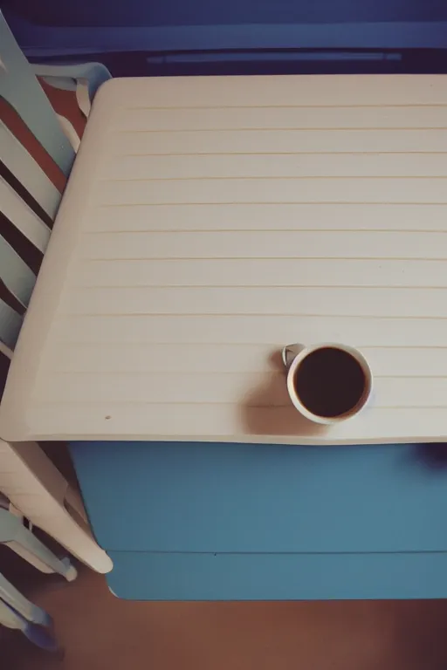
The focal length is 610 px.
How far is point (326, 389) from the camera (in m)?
0.574
